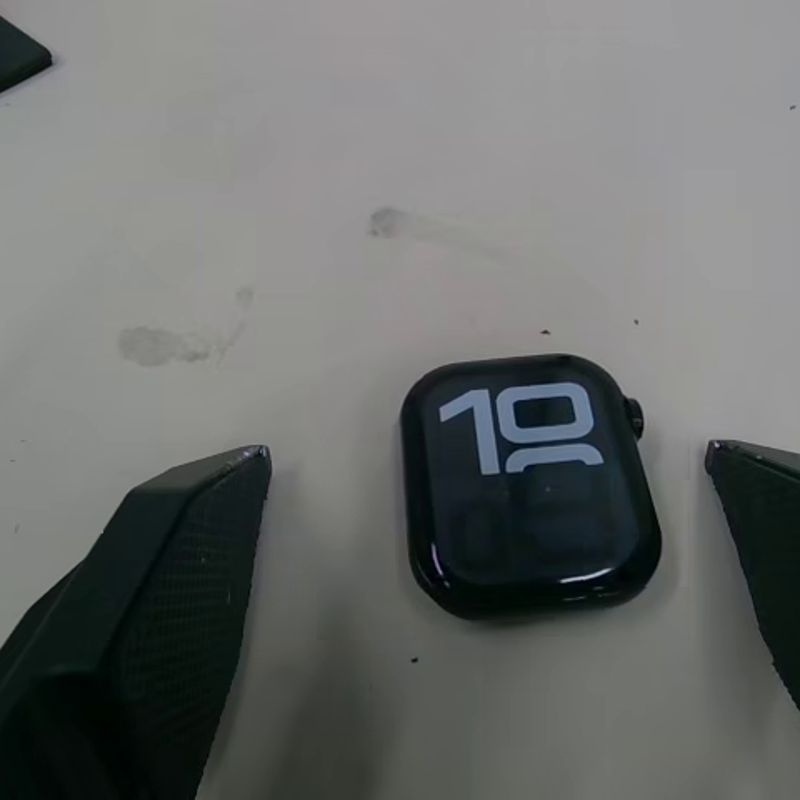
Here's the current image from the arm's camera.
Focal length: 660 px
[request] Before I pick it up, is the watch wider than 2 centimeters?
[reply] Yes
